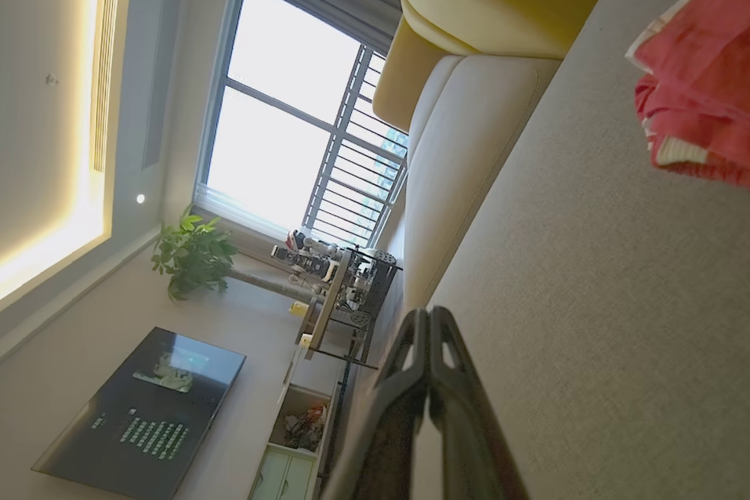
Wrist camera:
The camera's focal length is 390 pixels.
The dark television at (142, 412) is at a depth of 8 ft.
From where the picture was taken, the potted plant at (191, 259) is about 11 ft away.
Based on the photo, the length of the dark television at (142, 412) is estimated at 4 ft.
